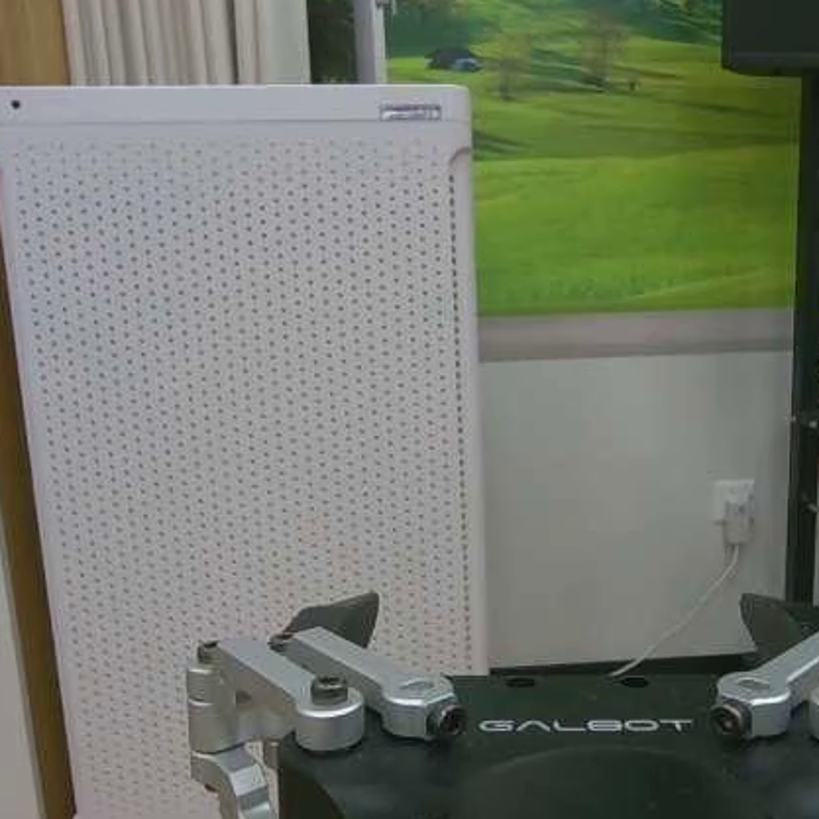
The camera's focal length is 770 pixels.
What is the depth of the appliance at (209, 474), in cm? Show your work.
Real size ≈ 54.7 cm
Endpoints: (36, 483), (480, 460)
Apparent size = √((480 - 36)² + (483 - 460)²) = 445 px
Distance from the camera = focal length · real size / apparent size = 770 · 54.7 / 445 = 94.6 cm
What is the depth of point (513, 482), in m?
1.532
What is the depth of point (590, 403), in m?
1.515
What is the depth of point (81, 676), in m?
0.988
